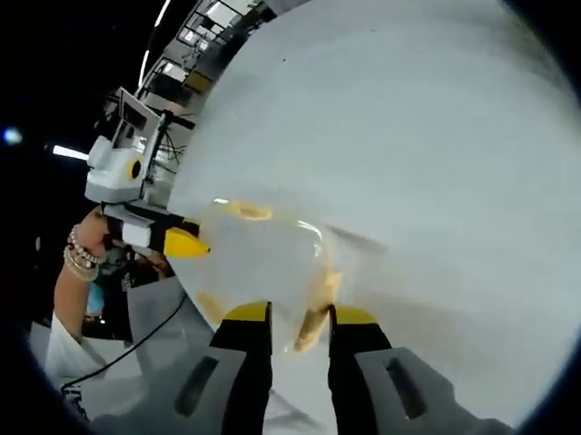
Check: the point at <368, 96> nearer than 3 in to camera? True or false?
False
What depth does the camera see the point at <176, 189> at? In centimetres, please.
59.9 cm
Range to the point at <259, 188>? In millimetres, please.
280 mm
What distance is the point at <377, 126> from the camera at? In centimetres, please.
18.1 cm
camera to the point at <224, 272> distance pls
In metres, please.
0.298 m
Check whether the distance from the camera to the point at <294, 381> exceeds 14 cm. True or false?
True
